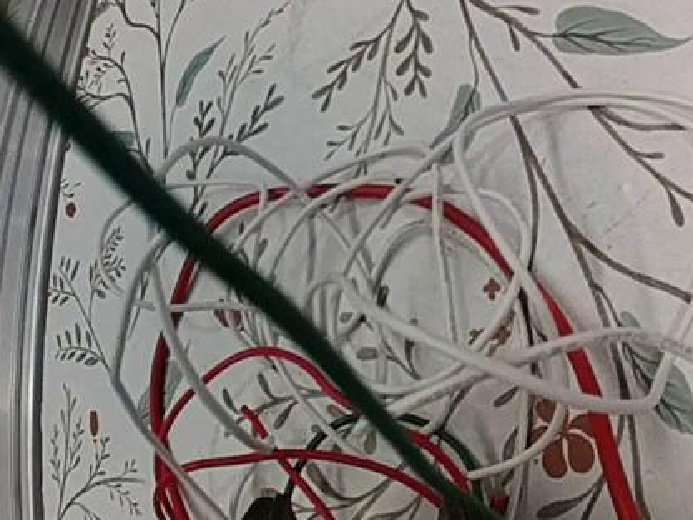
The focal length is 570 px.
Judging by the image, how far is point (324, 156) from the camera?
14.6cm

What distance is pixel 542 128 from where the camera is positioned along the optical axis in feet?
0.38

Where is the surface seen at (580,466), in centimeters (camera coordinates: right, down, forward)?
(4.4, 4.0, 9.7)

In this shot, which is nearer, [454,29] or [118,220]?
[454,29]

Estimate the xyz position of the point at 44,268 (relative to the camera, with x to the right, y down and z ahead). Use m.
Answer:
(-0.125, 0.005, 0.212)

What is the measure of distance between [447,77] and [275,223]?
2.32 inches

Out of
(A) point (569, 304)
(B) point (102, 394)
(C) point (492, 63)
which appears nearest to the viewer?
(A) point (569, 304)

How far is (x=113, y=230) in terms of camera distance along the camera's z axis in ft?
0.62

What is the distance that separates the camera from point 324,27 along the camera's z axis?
15.8cm

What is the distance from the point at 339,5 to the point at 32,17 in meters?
0.25

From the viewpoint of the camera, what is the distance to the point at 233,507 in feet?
0.45

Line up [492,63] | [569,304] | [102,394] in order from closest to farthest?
[569,304], [492,63], [102,394]

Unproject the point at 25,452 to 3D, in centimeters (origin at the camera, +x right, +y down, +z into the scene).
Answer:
(-12.8, 7.8, 19.3)

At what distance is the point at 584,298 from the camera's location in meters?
0.10

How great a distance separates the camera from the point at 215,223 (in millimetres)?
155

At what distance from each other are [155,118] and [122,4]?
89 millimetres

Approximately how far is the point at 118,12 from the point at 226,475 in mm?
210

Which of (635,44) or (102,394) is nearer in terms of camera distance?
(635,44)

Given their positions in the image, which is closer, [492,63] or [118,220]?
[492,63]

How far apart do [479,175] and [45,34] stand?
0.927ft

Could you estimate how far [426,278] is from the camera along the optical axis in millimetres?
123

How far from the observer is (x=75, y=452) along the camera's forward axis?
0.573 ft

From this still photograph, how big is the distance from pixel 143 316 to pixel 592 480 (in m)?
0.14
